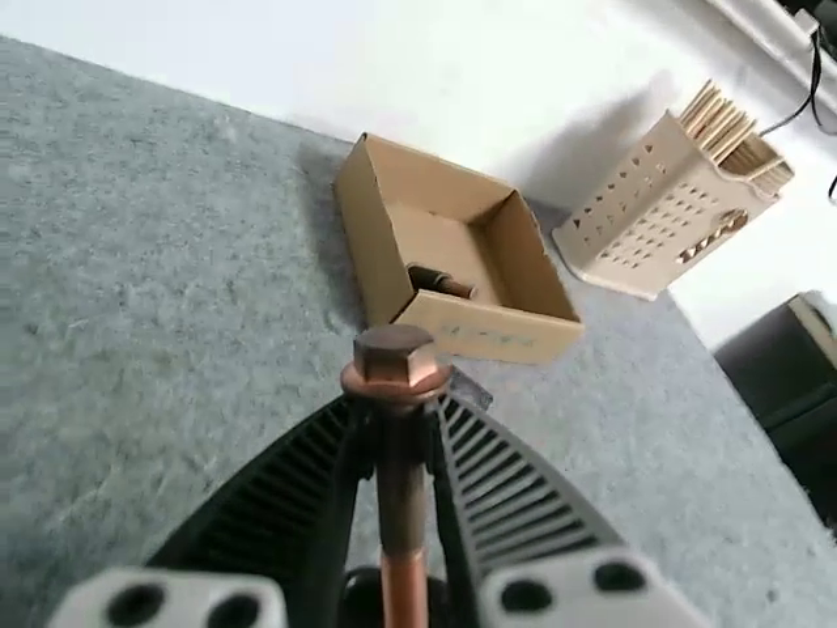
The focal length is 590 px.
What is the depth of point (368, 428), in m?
0.118
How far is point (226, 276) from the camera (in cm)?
34.1
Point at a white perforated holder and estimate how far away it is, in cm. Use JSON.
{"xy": [654, 211], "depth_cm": 52.9}
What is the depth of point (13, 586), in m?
0.200
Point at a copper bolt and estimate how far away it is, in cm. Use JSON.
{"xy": [395, 373], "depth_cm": 11.7}
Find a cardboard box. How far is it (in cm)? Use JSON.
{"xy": [381, 211], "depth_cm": 38.7}
